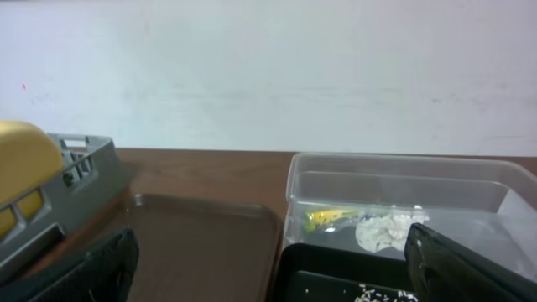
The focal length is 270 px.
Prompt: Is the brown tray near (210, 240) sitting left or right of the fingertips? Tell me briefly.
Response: Left for the brown tray near (210, 240).

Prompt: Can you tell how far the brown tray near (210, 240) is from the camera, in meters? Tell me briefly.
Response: The depth is 0.409 m.

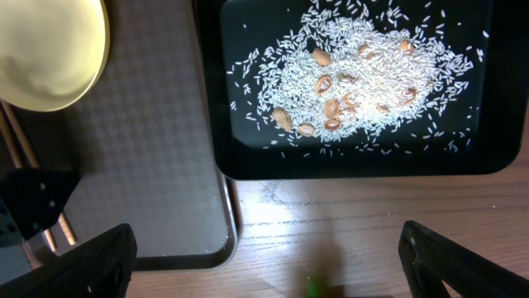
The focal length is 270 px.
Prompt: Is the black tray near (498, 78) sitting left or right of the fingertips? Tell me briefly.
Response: Right for the black tray near (498, 78).

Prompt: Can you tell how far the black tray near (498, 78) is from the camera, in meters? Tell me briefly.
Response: The depth is 0.241 m.

